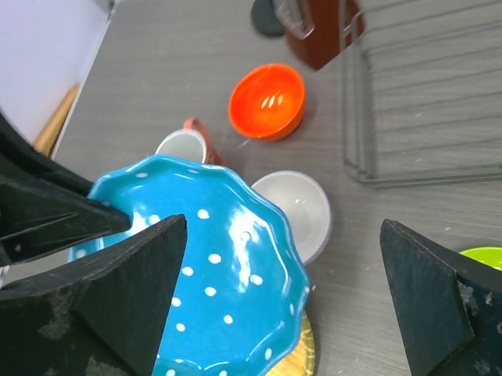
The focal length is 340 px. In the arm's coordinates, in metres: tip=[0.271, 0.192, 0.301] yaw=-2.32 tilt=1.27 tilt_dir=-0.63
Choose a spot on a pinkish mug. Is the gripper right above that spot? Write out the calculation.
Pinkish mug: at (186, 141)
Going straight down, the gripper lands at: (374, 285)
Gap right in the image ≈ -0.209 m
Gap up in the image ≈ 0.178 m
Image right, in the arm's axes = (cos(yaw), sin(yaw)) = (cos(-2.32), sin(-2.32)) = (-0.681, -0.732)
Image up, in the arm's axes = (-sin(yaw), cos(yaw)) = (0.732, -0.681)
Move = gap right · image right + gap up · image up = -0.209 · (-0.681, -0.732) + 0.178 · (0.732, -0.681) = (0.273, 0.032) m
New position = tip + move = (0.271, 0.192) + (0.273, 0.032) = (0.544, 0.224) m
Length of the move = √(0.273² + 0.032²) = 0.275 m
Lined up (within 0.02 m)? 0.275 ≥ 0.02, so no
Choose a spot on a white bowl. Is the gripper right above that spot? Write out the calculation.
White bowl: at (299, 208)
Going straight down, the gripper lands at: (374, 285)
Gap right in the image ≈ -0.071 m
Gap up in the image ≈ 0.085 m
Image right, in the arm's axes = (cos(yaw), sin(yaw)) = (cos(-2.32), sin(-2.32)) = (-0.681, -0.732)
Image up, in the arm's axes = (-sin(yaw), cos(yaw)) = (0.732, -0.681)
Move = gap right · image right + gap up · image up = -0.071 · (-0.681, -0.732) + 0.085 · (0.732, -0.681) = (0.111, -0.006) m
New position = tip + move = (0.271, 0.192) + (0.111, -0.006) = (0.382, 0.186) m
Length of the move = √(0.111² + (-0.006)²) = 0.111 m
Lined up (within 0.02 m)? 0.111 ≥ 0.02, so no
